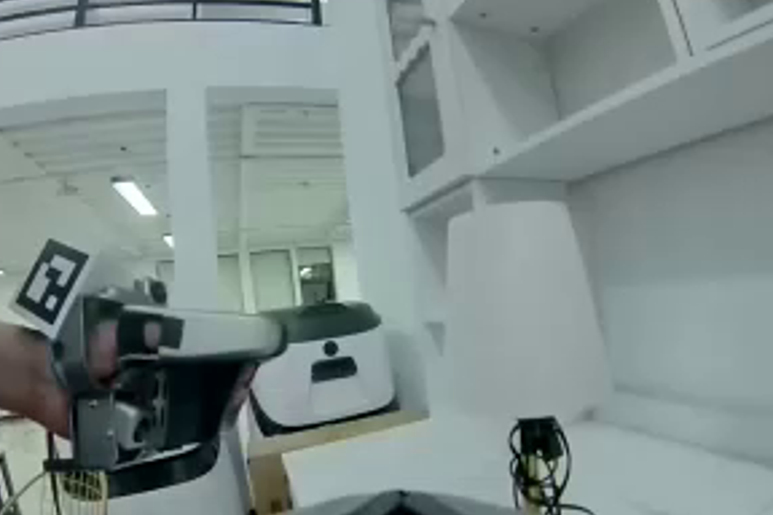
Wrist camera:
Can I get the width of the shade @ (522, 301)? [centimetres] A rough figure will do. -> 13 centimetres
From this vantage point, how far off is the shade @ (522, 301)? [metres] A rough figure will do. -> 0.32 metres
